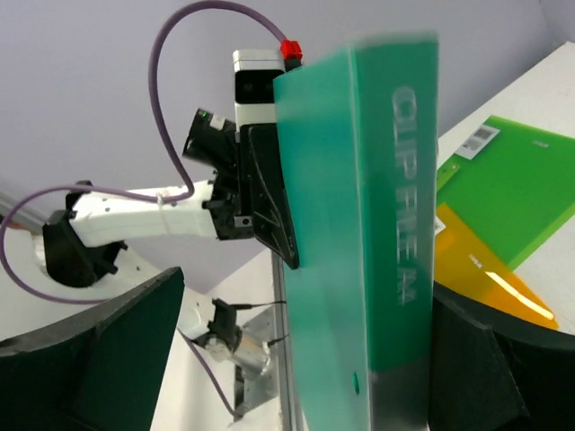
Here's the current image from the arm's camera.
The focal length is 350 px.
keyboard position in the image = keyboard not found
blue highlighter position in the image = blue highlighter not found
file pixel = (368, 260)
